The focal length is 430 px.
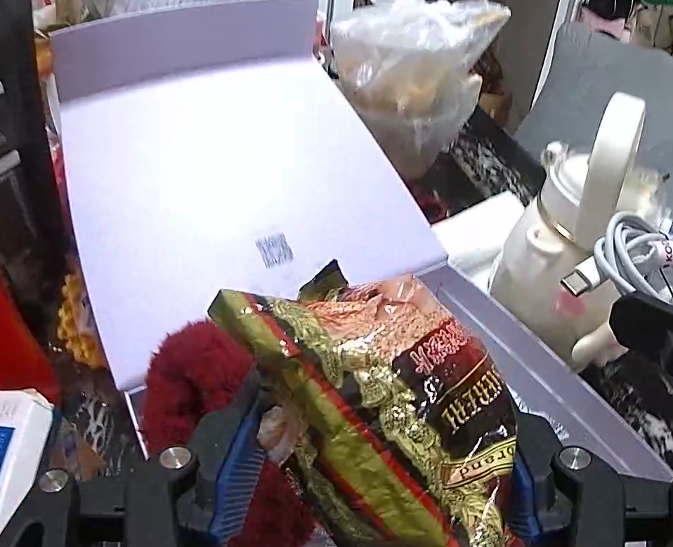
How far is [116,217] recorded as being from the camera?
0.234 metres

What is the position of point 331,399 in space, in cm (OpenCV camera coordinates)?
(-0.1, 2.3, 7.7)

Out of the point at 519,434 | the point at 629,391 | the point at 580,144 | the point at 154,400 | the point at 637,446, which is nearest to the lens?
the point at 519,434

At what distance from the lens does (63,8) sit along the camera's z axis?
359mm

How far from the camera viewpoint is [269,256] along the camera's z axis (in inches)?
9.87

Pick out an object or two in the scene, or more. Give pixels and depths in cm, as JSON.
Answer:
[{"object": "fuzzy dark red ball", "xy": [204, 384], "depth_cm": 15.6}, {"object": "open lilac box", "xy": [204, 180], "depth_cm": 26.1}]

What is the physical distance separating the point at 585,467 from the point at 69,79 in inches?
13.99

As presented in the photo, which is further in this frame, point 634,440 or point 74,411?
point 74,411

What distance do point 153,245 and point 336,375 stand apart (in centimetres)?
19.0

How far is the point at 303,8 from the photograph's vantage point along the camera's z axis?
0.316 metres

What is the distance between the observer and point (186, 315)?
0.726 ft

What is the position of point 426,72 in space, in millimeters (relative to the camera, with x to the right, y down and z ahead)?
(82, -187, 365)

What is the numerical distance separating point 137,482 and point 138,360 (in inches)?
5.84

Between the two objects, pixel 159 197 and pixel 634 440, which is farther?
pixel 159 197

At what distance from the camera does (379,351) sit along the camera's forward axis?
0.265 ft

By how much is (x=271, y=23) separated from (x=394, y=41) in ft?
0.351

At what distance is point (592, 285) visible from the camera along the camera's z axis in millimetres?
128

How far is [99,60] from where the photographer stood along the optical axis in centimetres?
25.5
